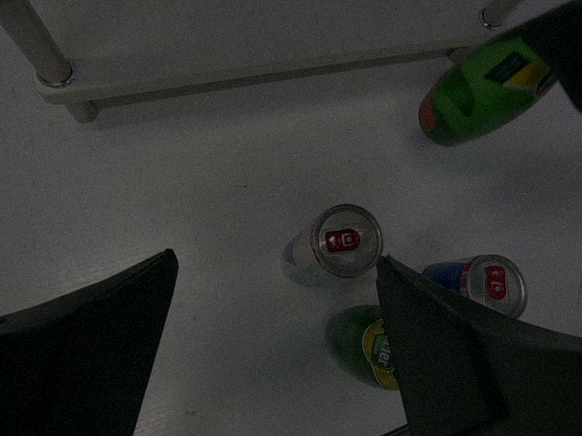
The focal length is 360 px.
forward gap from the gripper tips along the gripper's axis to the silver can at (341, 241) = 6.4cm.
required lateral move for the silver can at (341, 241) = Right.
